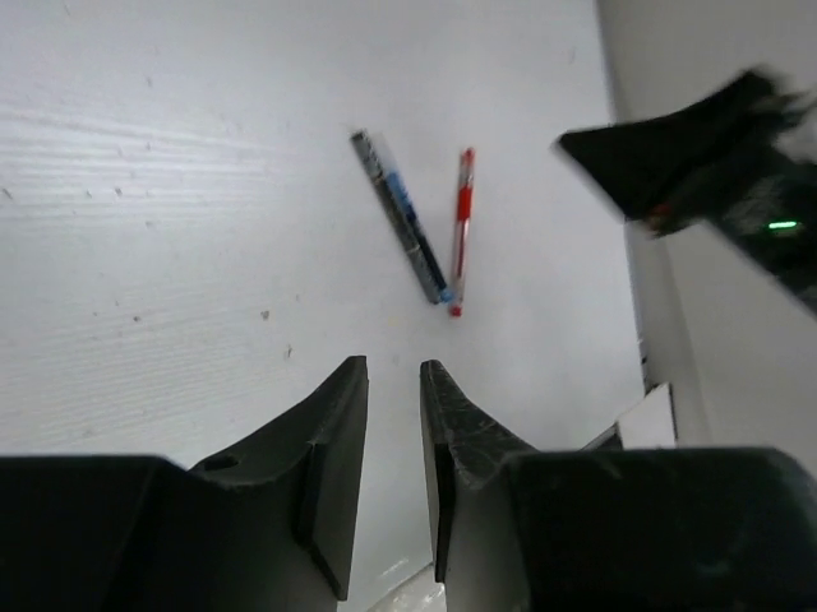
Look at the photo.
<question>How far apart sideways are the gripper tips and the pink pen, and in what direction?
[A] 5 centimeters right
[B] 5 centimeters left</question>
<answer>[A]</answer>
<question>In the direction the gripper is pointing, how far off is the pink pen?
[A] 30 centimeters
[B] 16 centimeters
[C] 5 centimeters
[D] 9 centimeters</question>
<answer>[A]</answer>
